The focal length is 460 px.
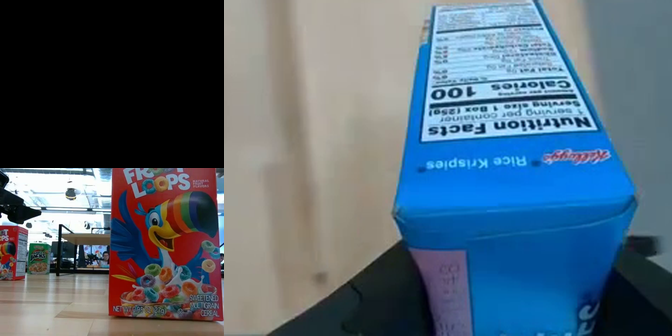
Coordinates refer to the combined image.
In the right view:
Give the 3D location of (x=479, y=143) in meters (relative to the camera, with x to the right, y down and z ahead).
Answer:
(0.006, -0.005, 0.085)

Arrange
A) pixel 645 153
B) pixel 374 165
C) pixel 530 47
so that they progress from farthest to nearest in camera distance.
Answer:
1. pixel 645 153
2. pixel 374 165
3. pixel 530 47

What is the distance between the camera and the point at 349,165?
258 millimetres

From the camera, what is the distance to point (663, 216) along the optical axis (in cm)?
147.9

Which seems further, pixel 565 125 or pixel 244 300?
pixel 244 300

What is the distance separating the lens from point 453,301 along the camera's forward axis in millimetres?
82

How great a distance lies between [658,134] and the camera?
4.983ft

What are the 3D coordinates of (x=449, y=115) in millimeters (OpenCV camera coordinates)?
(0, -11, 94)

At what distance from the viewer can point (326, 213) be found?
25.2cm

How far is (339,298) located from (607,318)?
0.05 m

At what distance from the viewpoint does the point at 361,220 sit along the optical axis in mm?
257

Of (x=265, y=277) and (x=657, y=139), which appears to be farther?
(x=657, y=139)

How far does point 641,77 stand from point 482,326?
1619mm

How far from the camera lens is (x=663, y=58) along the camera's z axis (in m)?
1.57

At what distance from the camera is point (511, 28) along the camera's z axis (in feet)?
0.43

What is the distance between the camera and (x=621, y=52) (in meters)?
1.52

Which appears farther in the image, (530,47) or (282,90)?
(282,90)

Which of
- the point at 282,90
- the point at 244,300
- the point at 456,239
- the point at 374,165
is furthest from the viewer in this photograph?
the point at 282,90

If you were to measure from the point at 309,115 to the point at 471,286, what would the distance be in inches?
7.84

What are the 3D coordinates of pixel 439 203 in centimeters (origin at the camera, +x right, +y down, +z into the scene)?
(-0.1, 0.6, 7.3)

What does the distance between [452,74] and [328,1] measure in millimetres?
186

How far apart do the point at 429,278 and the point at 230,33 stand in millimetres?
371
